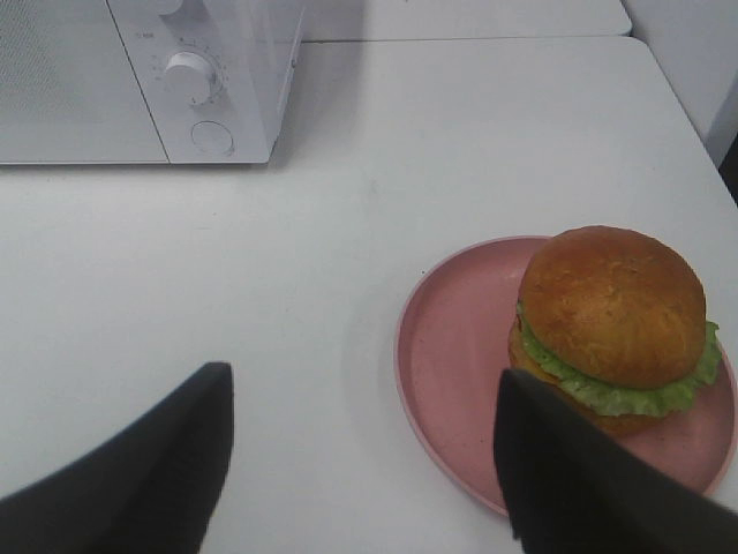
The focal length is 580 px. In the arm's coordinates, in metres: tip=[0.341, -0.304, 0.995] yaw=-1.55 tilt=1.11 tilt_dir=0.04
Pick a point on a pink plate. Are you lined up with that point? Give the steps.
Pink plate: at (444, 347)
Going straight down, the gripper lands: below the picture
Error right in the picture ≈ 0.049 m
Error up in the picture ≈ 0.166 m
Picture right, in the arm's axes = (cos(yaw), sin(yaw)) = (cos(-1.55), sin(-1.55)) = (0.021, -1.000)
Picture up, in the arm's axes = (-sin(yaw), cos(yaw)) = (1.000, 0.021)
Move = error right × picture right + error up × picture up = 0.049 × (0.021, -1.000) + 0.166 × (1.000, 0.021) = (0.167, -0.046) m
New position = tip + move = (0.341, -0.304) + (0.167, -0.046) = (0.508, -0.350) m
Distance to move = √(0.167² + (-0.046)²) = 0.173 m
Lined up (within 0.02 m)? 0.173 ≥ 0.02, so no
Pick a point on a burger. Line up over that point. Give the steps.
Burger: at (611, 319)
Going straight down, the gripper lands: below the picture
Error right in the picture ≈ 0.128 m
Error up in the picture ≈ 0.124 m
Picture right, in the arm's axes = (cos(yaw), sin(yaw)) = (cos(-1.55), sin(-1.55)) = (0.021, -1.000)
Picture up, in the arm's axes = (-sin(yaw), cos(yaw)) = (1.000, 0.021)
Move = error right × picture right + error up × picture up = 0.128 × (0.021, -1.000) + 0.124 × (1.000, 0.021) = (0.127, -0.125) m
New position = tip + move = (0.341, -0.304) + (0.127, -0.125) = (0.468, -0.429) m
Distance to move = √(0.127² + (-0.125)²) = 0.178 m
Lined up before moving (within 0.02 m)? 0.178 ≥ 0.02, so no
